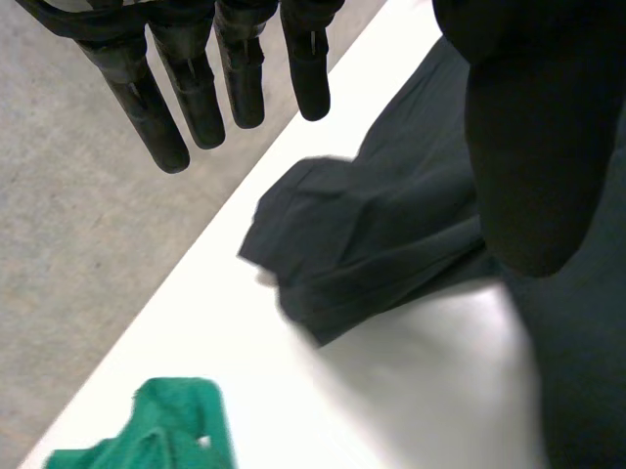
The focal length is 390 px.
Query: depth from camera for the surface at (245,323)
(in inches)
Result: 15.5 in.
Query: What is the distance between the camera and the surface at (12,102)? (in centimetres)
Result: 52.8 cm.
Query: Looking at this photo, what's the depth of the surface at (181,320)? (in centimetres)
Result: 50.7 cm.
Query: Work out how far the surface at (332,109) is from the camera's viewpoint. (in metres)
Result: 0.629 m.
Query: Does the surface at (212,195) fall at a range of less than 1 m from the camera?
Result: Yes.
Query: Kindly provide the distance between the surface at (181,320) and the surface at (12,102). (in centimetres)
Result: 38.6 cm.
